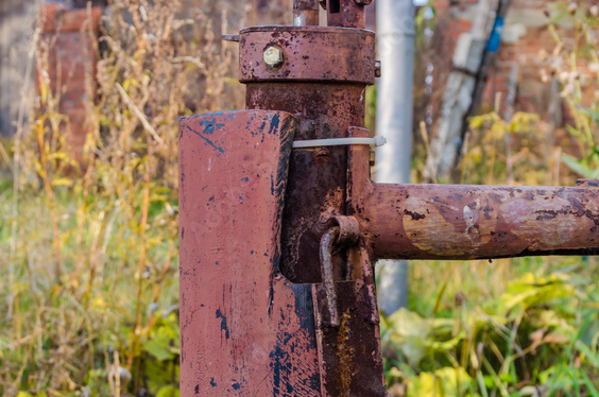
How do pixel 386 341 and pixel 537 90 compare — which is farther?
pixel 537 90

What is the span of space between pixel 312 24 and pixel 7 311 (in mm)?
1882

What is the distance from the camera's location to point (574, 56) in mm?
2320

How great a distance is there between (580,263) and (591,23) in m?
0.83

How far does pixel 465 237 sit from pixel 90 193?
5.80ft

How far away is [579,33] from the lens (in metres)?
2.38

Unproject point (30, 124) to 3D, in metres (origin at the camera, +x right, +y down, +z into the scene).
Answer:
(-0.79, -0.22, 2.16)

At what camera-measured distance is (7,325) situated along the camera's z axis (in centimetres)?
236

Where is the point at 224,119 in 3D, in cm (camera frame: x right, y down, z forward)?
(-9, -10, 89)

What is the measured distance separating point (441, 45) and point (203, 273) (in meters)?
5.10

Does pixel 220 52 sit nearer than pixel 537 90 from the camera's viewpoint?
Yes

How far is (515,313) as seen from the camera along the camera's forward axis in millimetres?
2236

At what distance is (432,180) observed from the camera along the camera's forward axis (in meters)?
3.58

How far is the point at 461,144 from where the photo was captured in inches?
198

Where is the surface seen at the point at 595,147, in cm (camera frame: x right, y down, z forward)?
(87, -15, 203)

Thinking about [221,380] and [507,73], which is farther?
[507,73]

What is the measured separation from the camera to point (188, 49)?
9.02 feet

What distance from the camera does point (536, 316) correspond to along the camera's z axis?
7.42ft

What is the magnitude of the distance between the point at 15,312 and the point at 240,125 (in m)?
1.70

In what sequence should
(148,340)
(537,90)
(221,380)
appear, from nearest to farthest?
(221,380) → (148,340) → (537,90)

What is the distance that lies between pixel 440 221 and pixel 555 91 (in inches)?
225

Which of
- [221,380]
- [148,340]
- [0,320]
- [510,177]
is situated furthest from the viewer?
[510,177]

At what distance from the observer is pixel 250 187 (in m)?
0.88
